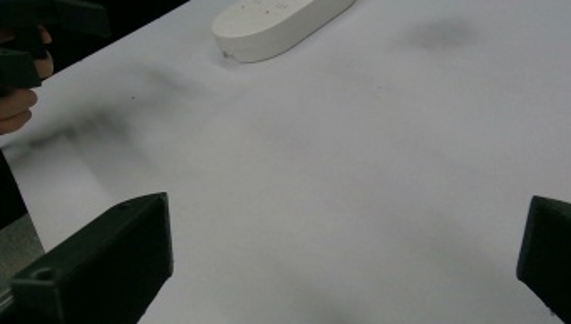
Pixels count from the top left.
Operator: What's the depth to the spot at pixel (62, 94) (centimeters)? Roughly is fine. Format: JSON
Robot: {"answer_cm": 46}
Operator: Which sits further from the lens, the spot at pixel (411, 154) or the spot at pixel (85, 241)? Format: JSON
Robot: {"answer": "spot at pixel (411, 154)"}
Operator: Depth of the spot at pixel (373, 50) from the viewer (centimeters)? Roughly is fine. Format: JSON
Robot: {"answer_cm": 32}
Operator: In this picture, how far from the camera is the spot at pixel (521, 49) (centimeters)? Roughly is fine. Format: JSON
Robot: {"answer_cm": 26}
Operator: Which lies at a shorter distance from the camera: the spot at pixel (428, 157) or the spot at pixel (226, 149)? Format: JSON
Robot: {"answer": "spot at pixel (428, 157)"}
Operator: Kindly provide the distance between the spot at pixel (85, 241) and the spot at pixel (521, 49). Measure in centimeters. Roughly is fine. Format: JSON
Robot: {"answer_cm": 30}
Operator: How far would I have to move to get from the spot at pixel (62, 94) to the spot at pixel (373, 50) in a straight line (centimeters)? Roughly is fine. Format: JSON
Robot: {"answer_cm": 38}
